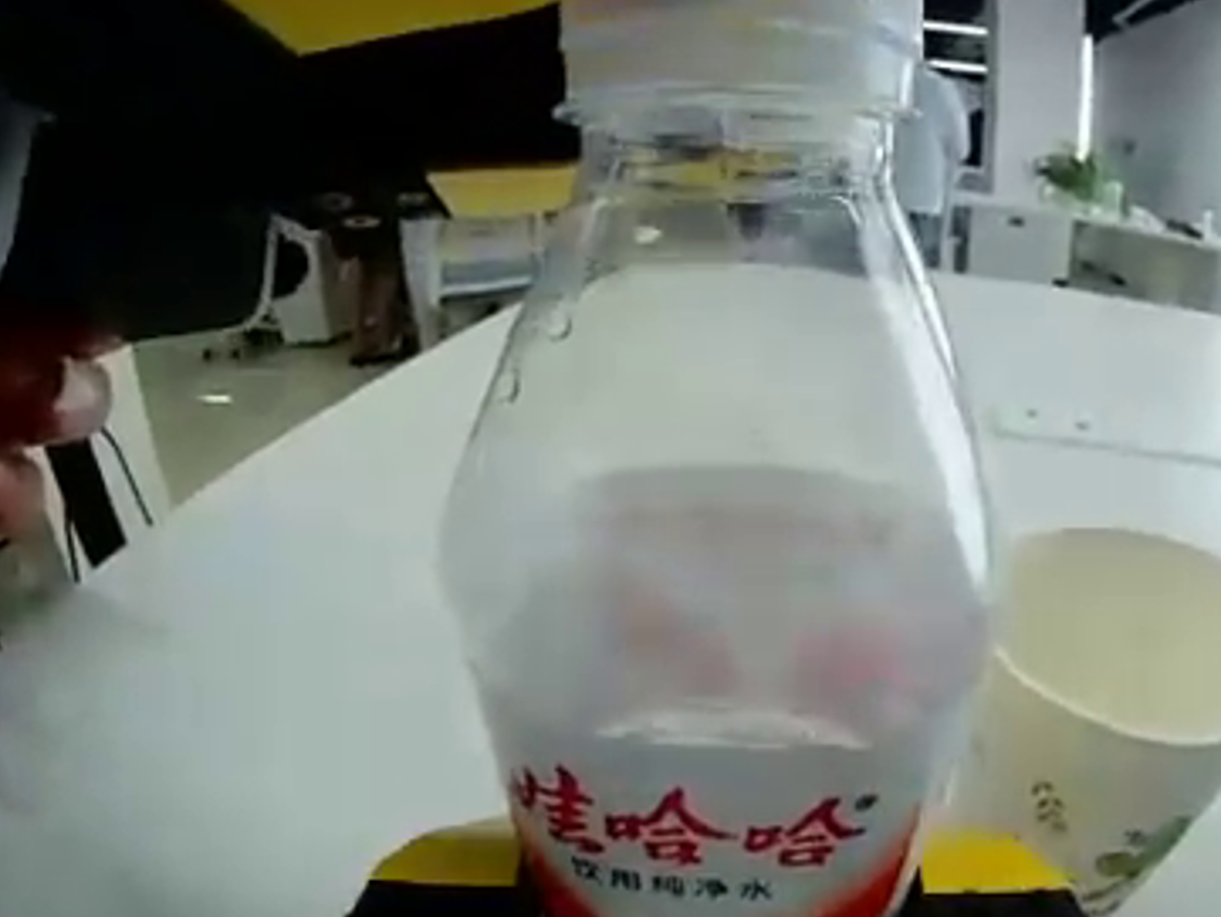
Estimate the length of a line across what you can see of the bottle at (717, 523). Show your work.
True size ≈ 5.0 cm
Edges: (445, 558), (982, 491)
Size in the image = √((982 − 445)² + (558 − 491)²) = 541 px
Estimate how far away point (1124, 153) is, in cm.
444.3
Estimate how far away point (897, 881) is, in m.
0.07
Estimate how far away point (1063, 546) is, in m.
0.14
